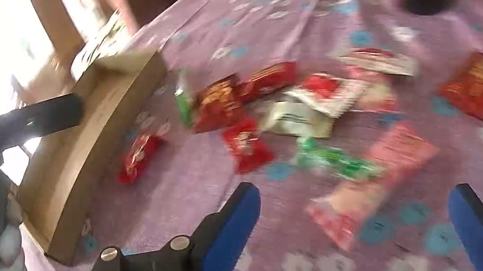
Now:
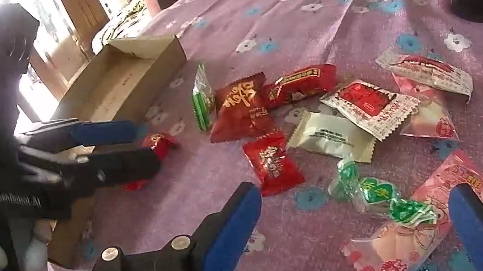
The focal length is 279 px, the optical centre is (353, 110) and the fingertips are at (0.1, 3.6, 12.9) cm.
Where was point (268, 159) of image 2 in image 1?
[243, 141]
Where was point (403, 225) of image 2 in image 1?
[354, 181]
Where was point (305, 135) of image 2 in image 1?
[273, 120]
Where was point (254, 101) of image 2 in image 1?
[229, 97]
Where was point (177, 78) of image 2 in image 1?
[160, 87]
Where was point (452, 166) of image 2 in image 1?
[398, 134]
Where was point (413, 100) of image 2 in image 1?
[364, 84]
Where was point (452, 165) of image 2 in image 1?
[397, 133]
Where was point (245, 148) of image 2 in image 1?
[223, 136]
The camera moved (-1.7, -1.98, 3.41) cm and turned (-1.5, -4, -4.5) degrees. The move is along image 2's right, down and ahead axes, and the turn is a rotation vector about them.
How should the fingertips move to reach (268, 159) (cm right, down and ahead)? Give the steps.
In image 1: (243, 141)
Lens distortion: small
With the camera's turn undone = (243, 141) rotated by (1.5, 4, 4.5) degrees = (263, 125)
Parallax in y = 125 - 159 = -34 px
Pixels from centre = 125 - 110 = 15 px
Depth = (focal length * move down - pixels from centre * move ahead) / parallax = (279 * (-1.98) - 15 * 3.41) / (-34) = (-552.42 - 51.15) / (-34) = -603.57 / (-34) = 17.8 cm
Right of the camera ~ -5.6 cm
Down from the camera ~ 3.3 cm
From the fingertips = (right, down, depth) - fingertips = (-5.6, 3.3, 17.8) - (0.1, 3.6, 12.9) = (-5.7, -0.3, 4.9) cm
Between the fingers? no
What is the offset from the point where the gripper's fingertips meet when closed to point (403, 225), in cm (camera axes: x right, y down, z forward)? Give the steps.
In image 1: (354, 181)
Lens distortion: too large to triangulate
Depth ~ 13.2 cm
Right of the camera ~ 2.6 cm
Down from the camera ~ 5.9 cm
From the fingertips = (right, down, depth) - fingertips = (2.6, 5.9, 13.2) - (0.1, 3.6, 12.9) = (2.5, 2.3, 0.3) cm
Between the fingers? no
